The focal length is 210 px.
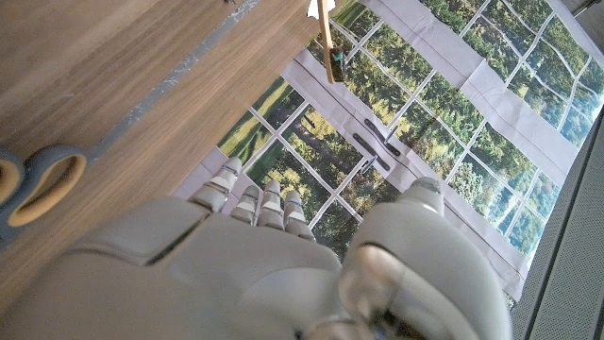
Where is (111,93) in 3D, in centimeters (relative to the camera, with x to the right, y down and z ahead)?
(-16.2, -6.4, 17.6)

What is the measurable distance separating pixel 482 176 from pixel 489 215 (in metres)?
0.10

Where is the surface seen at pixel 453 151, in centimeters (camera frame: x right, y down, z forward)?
(39.6, -6.4, 56.3)

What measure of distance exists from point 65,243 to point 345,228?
47.4cm

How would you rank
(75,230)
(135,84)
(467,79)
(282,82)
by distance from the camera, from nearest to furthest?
1. (135,84)
2. (75,230)
3. (282,82)
4. (467,79)

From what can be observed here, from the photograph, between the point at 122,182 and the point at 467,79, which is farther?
the point at 467,79

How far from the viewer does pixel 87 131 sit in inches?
7.05

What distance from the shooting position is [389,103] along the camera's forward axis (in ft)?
1.85

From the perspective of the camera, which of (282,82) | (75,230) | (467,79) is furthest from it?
(467,79)

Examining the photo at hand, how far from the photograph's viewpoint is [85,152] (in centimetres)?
19.2

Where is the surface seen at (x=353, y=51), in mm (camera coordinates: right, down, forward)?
(130, -319, 576)

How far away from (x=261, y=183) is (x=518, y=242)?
2.194 feet

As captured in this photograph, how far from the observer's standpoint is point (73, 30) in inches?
5.02

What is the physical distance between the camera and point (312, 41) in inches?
22.17

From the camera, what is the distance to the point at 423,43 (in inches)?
24.01

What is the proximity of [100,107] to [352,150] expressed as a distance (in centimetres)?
46.5

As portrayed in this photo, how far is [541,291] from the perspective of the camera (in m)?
1.07

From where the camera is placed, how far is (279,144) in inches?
20.05

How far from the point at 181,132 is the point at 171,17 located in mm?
163

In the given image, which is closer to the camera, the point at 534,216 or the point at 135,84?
the point at 135,84

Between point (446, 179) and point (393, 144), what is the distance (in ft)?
0.54

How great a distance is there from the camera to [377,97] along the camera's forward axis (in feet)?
1.84

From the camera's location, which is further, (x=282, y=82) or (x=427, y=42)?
(x=427, y=42)
